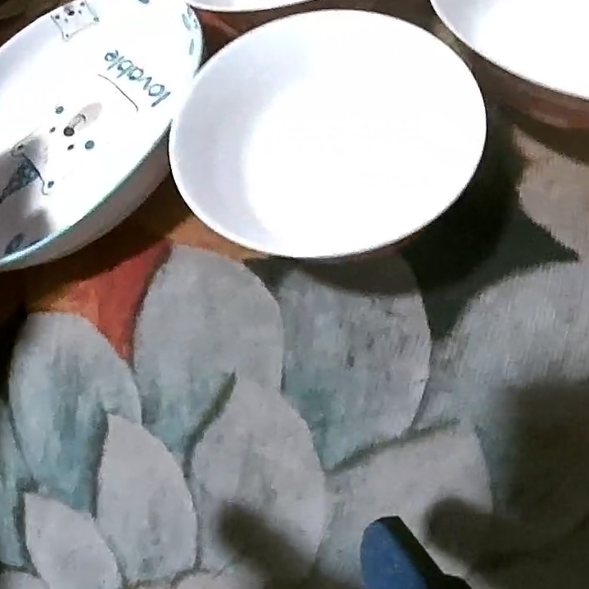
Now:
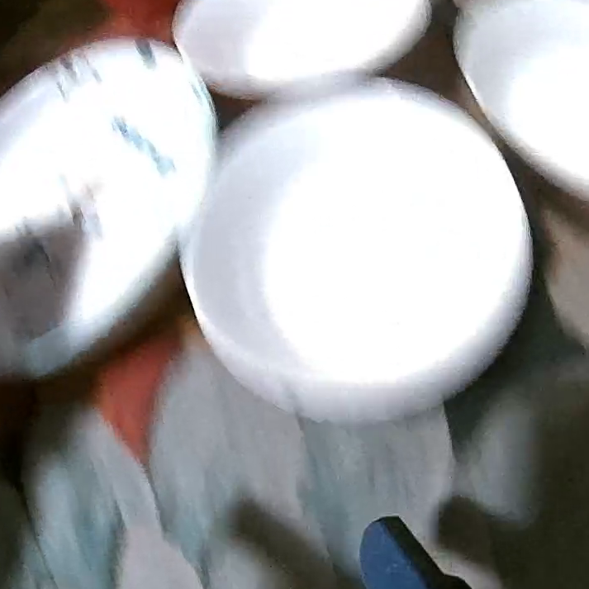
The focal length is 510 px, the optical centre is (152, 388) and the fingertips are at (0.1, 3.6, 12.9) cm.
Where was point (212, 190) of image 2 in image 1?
[195, 91]
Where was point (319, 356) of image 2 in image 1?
[296, 235]
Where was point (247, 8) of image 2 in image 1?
out of view
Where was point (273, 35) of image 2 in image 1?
out of view
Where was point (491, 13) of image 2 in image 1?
out of view
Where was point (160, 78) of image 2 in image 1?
[155, 13]
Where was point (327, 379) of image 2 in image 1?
[305, 256]
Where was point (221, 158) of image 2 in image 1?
[203, 67]
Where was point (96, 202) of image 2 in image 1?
[89, 126]
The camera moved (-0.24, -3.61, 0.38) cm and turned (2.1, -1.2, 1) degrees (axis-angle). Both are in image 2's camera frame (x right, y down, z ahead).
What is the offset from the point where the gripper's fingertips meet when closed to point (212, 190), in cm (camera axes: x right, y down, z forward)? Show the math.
Match in image 1: (195, 91)
Lens distortion: too large to triangulate
Depth by eye ~ 17.1 cm
Right of the camera ~ 2.1 cm
Down from the camera ~ -7.1 cm
Offset = (right, down, depth) - fingertips = (2.1, -7.1, 17.1) - (0.1, 3.6, 12.9) = (2.0, -10.7, 4.2) cm
Between the fingers? no
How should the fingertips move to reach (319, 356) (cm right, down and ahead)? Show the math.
Match in image 1: (296, 235)
Lens distortion: too large to triangulate
Depth by eye ~ 16.8 cm
Right of the camera ~ 5.7 cm
Down from the camera ~ -1.1 cm
Offset = (right, down, depth) - fingertips = (5.7, -1.1, 16.8) - (0.1, 3.6, 12.9) = (5.6, -4.7, 3.9) cm
Between the fingers? no
